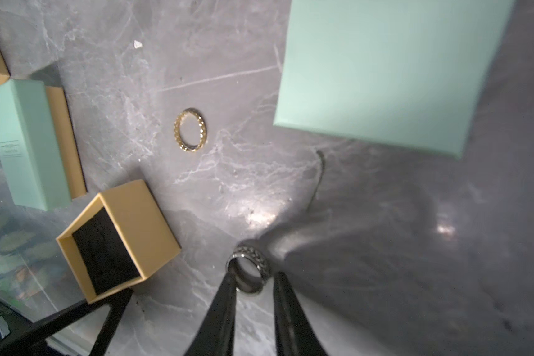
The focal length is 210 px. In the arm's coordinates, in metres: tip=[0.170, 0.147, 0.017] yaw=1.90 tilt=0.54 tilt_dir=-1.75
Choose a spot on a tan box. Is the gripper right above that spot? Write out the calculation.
Tan box: pixel (141, 215)
Spot straight below the gripper: (257, 273)
Error right in the picture ~ -0.067 m
Error up in the picture ~ 0.018 m
Picture right, in the arm's axes = (cos(yaw), sin(yaw)) = (cos(1.90), sin(1.90)) = (-0.323, 0.946)
Picture up, in the arm's axes = (-sin(yaw), cos(yaw)) = (-0.946, -0.323)
Move = error right * picture right + error up * picture up = -0.067 * (-0.323, 0.946) + 0.018 * (-0.946, -0.323) = (0.005, -0.069) m
New position = tip + move = (0.170, 0.147) + (0.005, -0.069) = (0.175, 0.078) m
Length of the move = sqrt(0.005**2 + (-0.069)**2) = 0.069 m
Lined up (within 0.02 m)? 0.069 >= 0.02, so no
